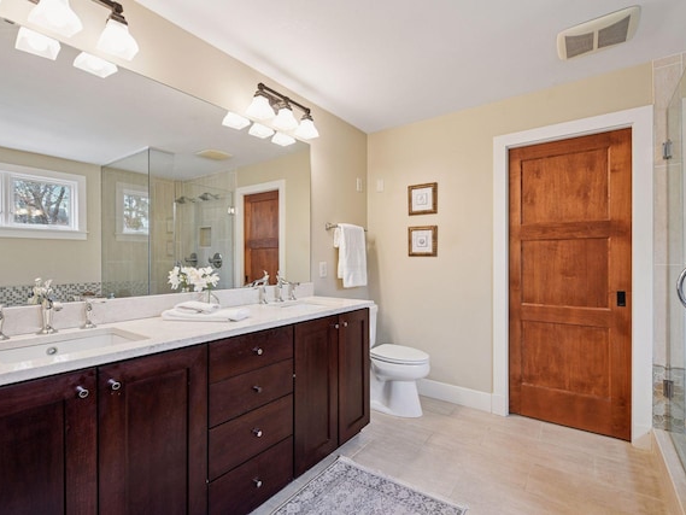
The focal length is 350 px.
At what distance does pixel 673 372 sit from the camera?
191 centimetres

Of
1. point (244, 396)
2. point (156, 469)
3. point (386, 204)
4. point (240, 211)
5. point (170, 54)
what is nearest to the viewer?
point (156, 469)

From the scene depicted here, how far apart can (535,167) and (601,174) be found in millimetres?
396

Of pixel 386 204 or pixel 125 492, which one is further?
pixel 386 204

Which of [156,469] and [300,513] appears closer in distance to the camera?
[156,469]

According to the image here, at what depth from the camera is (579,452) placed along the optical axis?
2.00 m

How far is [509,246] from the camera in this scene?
253cm

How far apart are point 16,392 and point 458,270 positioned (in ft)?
8.28

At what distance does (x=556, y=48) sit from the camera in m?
1.90

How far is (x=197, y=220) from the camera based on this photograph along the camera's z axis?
193cm

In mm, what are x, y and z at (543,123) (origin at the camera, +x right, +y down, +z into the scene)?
(1399, -933, 2354)

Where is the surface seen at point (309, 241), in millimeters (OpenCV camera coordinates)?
(-245, -117, 2576)

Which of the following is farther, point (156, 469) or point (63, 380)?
point (156, 469)

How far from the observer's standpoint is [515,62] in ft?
6.70

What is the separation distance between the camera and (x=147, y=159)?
1.74 meters

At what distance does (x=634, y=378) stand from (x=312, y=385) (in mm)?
1962

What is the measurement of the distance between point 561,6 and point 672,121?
0.99 metres

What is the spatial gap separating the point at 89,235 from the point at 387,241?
218 centimetres

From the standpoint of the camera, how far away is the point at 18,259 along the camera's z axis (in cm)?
136

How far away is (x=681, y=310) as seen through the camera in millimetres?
1811

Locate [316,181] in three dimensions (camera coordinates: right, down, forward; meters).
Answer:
(-0.20, -0.58, 2.63)

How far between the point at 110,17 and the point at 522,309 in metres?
2.85

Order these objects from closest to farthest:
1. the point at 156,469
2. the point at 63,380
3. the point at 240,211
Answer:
the point at 63,380 < the point at 156,469 < the point at 240,211
